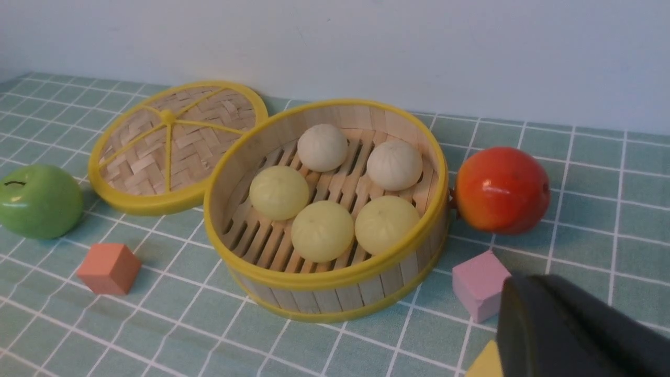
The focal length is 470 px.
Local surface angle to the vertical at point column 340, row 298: 2°
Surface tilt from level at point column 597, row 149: 0°
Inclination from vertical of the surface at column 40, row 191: 54°
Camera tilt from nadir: 43°
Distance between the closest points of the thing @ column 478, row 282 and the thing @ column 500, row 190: 2.5 centimetres
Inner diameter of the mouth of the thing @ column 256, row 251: 21.0 centimetres
